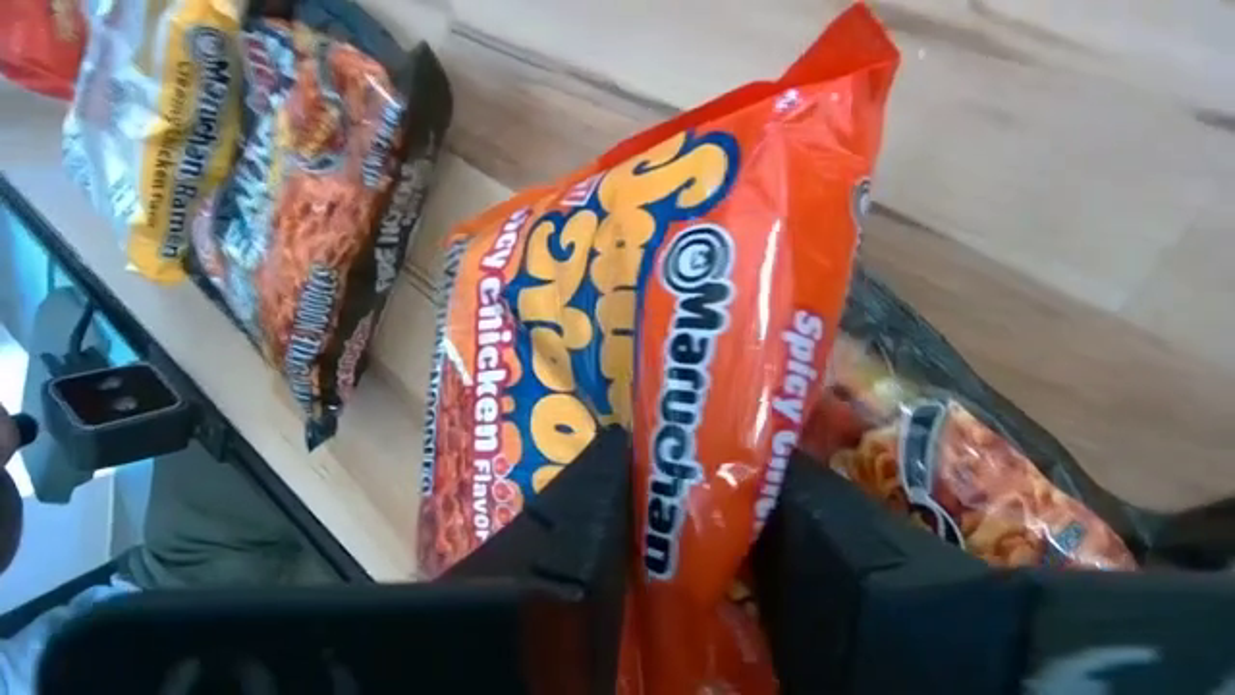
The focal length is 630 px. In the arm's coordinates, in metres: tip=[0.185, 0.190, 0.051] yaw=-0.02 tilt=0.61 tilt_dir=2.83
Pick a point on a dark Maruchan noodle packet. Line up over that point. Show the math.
Dark Maruchan noodle packet: at (305, 222)
Going straight down, the gripper lands at: (806, 382)
Gap right in the image ≈ -0.150 m
Gap up in the image ≈ 0.041 m
Image right, in the arm's axes = (cos(yaw), sin(yaw)) = (cos(-0.02), sin(-0.02)) = (1.000, -0.020)
Image up, in the arm's axes = (-sin(yaw), cos(yaw)) = (0.020, 1.000)
Move = gap right · image right + gap up · image up = -0.150 · (1.000, -0.020) + 0.041 · (0.020, 1.000) = (-0.149, 0.044) m
New position = tip + move = (0.185, 0.190) + (-0.149, 0.044) = (0.036, 0.234) m
Distance to move = √((-0.149)² + 0.044²) = 0.155 m
Lined up already (within 0.02 m)? 0.155 ≥ 0.02, so no
